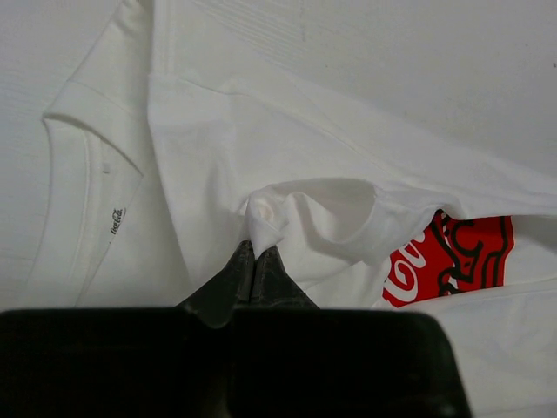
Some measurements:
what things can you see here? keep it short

white shirt, black gripper, white surface

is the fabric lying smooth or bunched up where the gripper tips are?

bunched up

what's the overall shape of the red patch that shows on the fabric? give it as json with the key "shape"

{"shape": "roughly four-sided"}

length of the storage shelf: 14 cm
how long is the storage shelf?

14 cm

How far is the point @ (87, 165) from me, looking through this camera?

~0.214 metres

